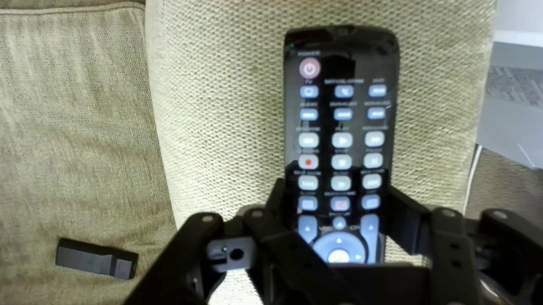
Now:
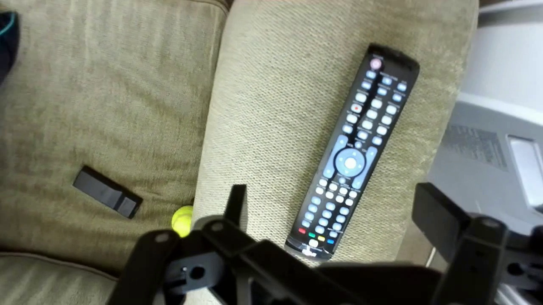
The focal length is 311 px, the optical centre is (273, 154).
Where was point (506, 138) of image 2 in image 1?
out of view
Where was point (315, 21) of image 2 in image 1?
[247, 14]
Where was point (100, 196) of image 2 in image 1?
[90, 266]
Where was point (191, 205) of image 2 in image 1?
hidden
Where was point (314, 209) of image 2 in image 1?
hidden
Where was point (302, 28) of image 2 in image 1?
[232, 30]
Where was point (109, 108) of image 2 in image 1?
[59, 170]
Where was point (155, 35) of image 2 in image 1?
[76, 69]
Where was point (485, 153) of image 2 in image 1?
[526, 94]
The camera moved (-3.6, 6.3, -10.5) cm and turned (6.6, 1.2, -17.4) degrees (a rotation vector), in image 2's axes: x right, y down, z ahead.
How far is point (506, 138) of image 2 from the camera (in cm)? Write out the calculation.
Same point in image 1: out of view, so can't triangulate
Depth by eye ≈ 41.5 cm
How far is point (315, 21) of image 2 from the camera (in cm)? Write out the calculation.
Same point in image 1: (247, 14)
Lens distortion: small
Corrected for the turn = (247, 14) rotated by (-6.6, -1.2, 17.4) degrees = (278, 52)
Parallax in x = 278 − 315 = -37 px
Pixels from centre = 278 − 273 = 5 px
Depth = (focal length × move right − pixels from centre × move ahead) ÷ parallax = (311 × (-3.6) − 5 × (-10.5)) ÷ (-37) = (-1119.6 − (-52.5)) ÷ (-37) = -1067.1 ÷ (-37) = 28.8 cm
